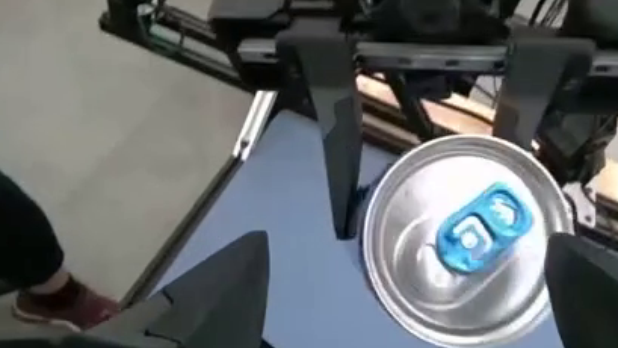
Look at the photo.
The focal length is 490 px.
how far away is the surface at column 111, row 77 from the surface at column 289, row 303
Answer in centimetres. Just about 161.4 centimetres.
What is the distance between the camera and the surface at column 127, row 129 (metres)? Somewhere near 1.728 metres.
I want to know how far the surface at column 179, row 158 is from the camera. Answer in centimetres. Approximately 167.4 centimetres.
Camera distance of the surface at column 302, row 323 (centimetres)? It's about 49.7 centimetres away.
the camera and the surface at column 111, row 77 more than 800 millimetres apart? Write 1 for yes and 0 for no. 1
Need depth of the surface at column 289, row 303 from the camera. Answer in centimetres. Its depth is about 50.9 centimetres.
